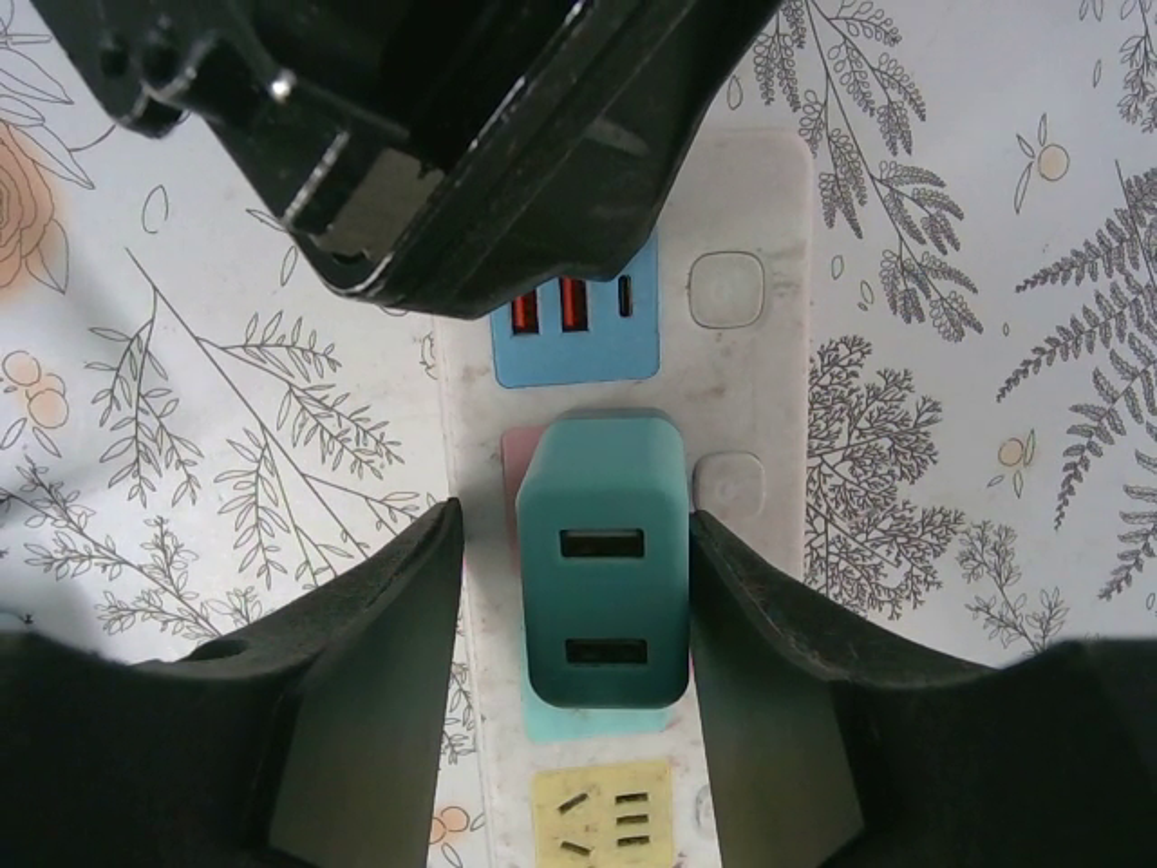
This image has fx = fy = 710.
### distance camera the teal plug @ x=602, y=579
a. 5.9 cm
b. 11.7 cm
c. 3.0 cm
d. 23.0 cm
b.

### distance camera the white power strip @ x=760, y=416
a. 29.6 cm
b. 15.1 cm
b.

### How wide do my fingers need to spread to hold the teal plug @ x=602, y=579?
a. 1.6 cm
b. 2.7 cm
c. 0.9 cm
b.

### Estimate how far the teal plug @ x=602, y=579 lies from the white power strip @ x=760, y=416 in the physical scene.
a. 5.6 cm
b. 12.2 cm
a.

